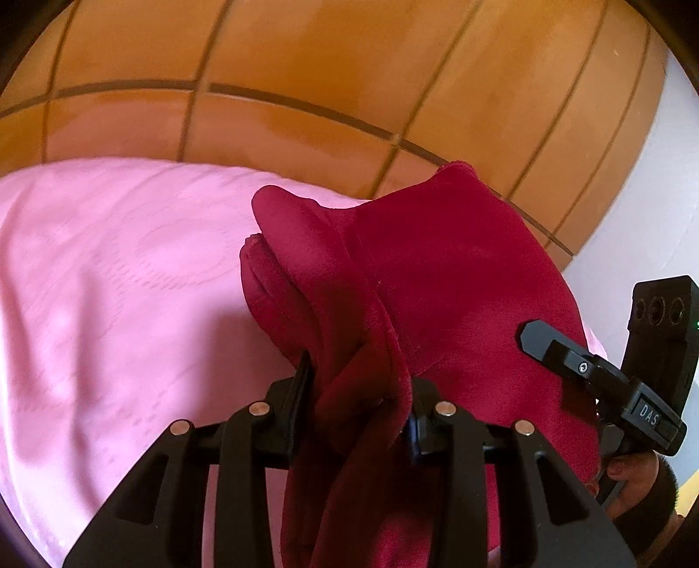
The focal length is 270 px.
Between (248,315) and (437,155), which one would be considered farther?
(437,155)

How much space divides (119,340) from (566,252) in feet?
4.63

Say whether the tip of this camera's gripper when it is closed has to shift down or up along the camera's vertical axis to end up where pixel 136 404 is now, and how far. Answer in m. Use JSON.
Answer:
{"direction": "down", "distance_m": 0.033}

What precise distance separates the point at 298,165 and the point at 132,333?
41.7 centimetres

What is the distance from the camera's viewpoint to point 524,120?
1.447ft

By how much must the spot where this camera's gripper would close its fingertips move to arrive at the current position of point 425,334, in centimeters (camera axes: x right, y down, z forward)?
(3.7, -1.4, -0.8)

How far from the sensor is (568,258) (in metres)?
0.94

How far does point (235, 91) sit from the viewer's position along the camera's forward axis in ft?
1.07

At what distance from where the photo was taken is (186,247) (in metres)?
0.22

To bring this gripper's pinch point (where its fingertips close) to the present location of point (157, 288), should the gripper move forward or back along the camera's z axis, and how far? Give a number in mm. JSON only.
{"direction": "forward", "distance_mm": 43}

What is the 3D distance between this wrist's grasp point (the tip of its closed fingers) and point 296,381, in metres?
0.04

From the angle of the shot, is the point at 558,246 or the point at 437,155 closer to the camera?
the point at 437,155

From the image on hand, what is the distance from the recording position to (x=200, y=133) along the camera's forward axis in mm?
358

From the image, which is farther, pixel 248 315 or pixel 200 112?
pixel 200 112

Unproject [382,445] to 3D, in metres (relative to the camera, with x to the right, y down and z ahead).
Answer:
(0.011, 0.048, 0.073)

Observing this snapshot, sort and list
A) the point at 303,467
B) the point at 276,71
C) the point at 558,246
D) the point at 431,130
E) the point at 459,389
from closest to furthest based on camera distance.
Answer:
the point at 303,467 → the point at 459,389 → the point at 276,71 → the point at 431,130 → the point at 558,246

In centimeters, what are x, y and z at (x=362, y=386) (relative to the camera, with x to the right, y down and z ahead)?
(0.5, 3.0, 8.1)

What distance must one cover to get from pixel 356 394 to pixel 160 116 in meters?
0.52

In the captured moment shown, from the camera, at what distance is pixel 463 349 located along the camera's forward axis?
0.12 m

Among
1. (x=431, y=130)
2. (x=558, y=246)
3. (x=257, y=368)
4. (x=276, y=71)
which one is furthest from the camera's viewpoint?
(x=558, y=246)

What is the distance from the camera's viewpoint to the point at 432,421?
0.231 feet

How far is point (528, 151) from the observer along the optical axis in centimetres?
51.1

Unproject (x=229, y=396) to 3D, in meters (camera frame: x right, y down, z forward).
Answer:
(-0.074, 0.067, 0.147)

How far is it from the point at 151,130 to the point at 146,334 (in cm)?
41.0

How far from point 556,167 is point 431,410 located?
0.86m

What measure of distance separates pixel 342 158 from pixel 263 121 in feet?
0.55

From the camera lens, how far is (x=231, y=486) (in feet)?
0.15
